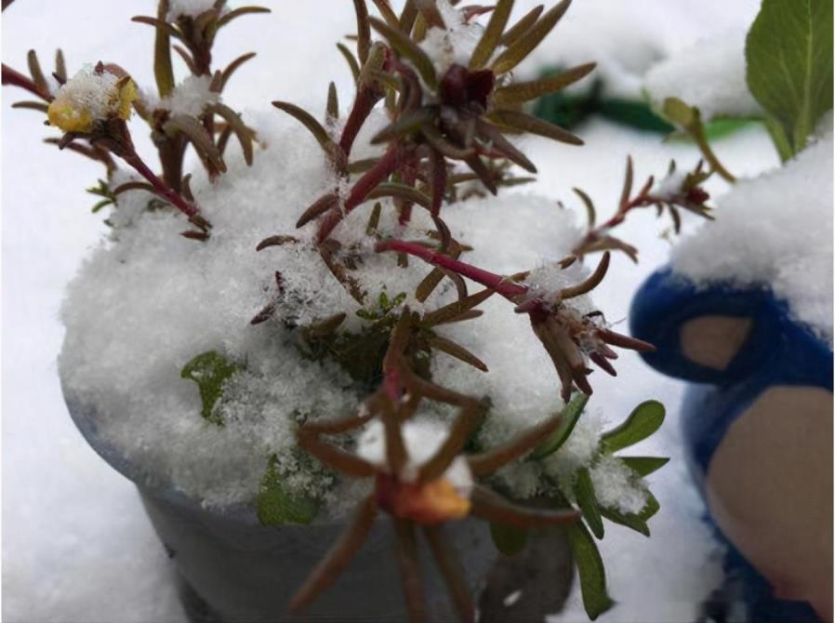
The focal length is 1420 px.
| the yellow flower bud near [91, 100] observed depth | 33.3 cm. |
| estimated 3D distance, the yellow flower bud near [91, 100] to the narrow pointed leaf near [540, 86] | 10.6 cm. |
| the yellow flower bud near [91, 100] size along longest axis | 2.2 cm. |
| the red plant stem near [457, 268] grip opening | 0.3 cm. |
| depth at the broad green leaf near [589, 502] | 34.9 cm. |
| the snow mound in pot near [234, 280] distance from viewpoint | 37.5 cm. |
